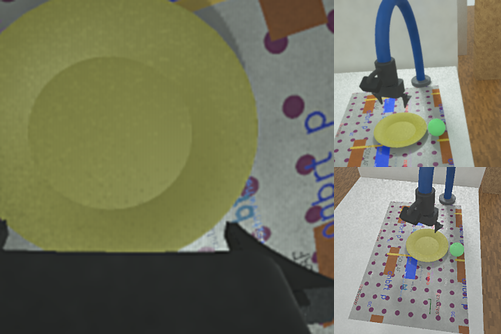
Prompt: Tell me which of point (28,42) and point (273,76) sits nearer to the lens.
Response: point (28,42)

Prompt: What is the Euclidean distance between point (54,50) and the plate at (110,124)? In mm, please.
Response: 57

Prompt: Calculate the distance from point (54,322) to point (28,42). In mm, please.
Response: 178

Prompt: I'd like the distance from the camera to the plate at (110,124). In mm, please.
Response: 236

